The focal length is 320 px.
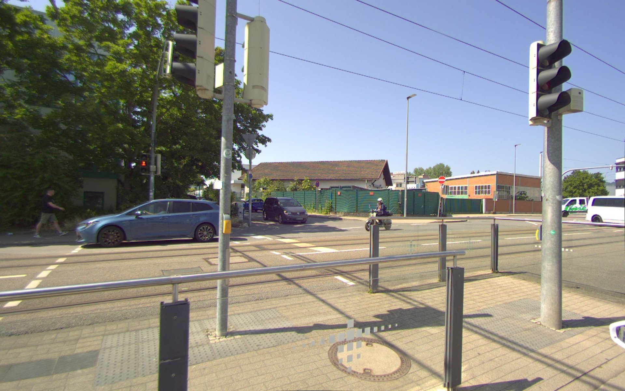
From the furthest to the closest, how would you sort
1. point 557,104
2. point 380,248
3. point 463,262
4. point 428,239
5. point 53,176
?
1. point 53,176
2. point 428,239
3. point 380,248
4. point 463,262
5. point 557,104

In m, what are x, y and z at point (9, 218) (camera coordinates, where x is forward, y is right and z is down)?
(12.70, -12.10, 0.79)

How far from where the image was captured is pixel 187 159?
2008 cm

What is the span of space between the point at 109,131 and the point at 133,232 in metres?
5.79

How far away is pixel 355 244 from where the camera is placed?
9.29m

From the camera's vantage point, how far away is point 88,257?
6801 millimetres

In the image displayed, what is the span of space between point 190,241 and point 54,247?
142 inches

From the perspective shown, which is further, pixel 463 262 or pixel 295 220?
pixel 295 220

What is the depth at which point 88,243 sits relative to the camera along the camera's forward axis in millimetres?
9931

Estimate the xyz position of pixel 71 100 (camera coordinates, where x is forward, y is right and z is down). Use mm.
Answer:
(12353, -9387, -3588)

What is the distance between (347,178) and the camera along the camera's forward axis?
4391 cm

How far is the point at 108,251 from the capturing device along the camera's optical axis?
25.4ft

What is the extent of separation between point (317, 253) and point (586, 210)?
2368 centimetres

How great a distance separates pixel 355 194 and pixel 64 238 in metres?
19.5

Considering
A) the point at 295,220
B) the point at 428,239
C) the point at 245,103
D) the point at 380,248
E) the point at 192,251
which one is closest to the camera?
the point at 245,103

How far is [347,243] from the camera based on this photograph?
950 centimetres

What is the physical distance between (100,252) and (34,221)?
21.0ft

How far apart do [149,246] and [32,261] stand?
280 cm

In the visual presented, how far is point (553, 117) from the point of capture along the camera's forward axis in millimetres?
3742

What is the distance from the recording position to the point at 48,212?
11.8 m

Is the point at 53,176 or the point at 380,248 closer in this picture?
the point at 380,248

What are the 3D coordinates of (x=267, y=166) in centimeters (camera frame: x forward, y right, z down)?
(5243, -769, -491)

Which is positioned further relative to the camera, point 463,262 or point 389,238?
point 389,238
